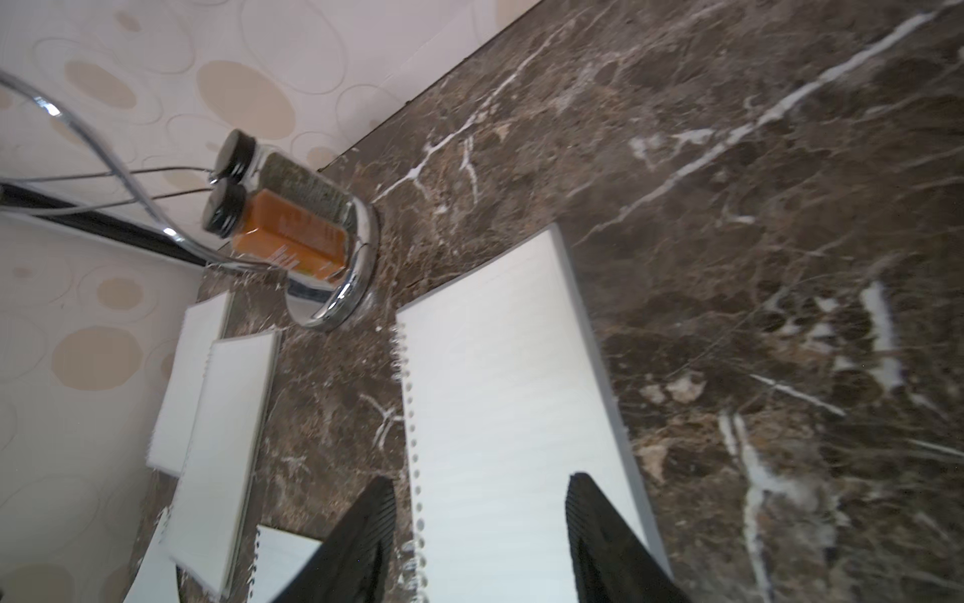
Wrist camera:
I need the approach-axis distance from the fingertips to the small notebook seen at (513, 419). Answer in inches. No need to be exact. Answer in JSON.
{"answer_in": 4}
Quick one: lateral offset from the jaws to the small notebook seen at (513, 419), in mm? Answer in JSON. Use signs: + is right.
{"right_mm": 20}
